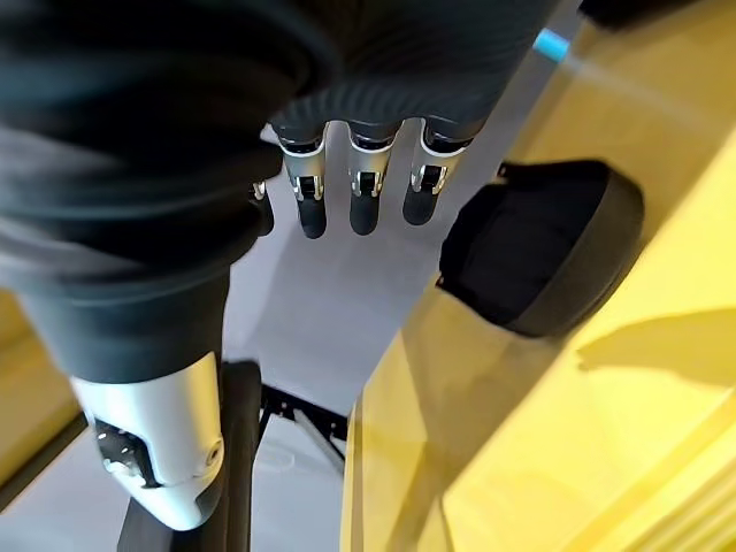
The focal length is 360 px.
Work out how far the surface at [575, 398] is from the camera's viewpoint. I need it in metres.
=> Around 0.234 m.
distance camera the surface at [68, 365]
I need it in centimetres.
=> 6.3 cm.
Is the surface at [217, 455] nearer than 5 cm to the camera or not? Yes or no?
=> No
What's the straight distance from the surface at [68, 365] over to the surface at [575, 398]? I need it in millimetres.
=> Somewhere around 264 mm.
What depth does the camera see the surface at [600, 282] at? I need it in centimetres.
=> 22.9 cm from the camera.
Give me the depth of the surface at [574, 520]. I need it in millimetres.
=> Maybe 209 mm.
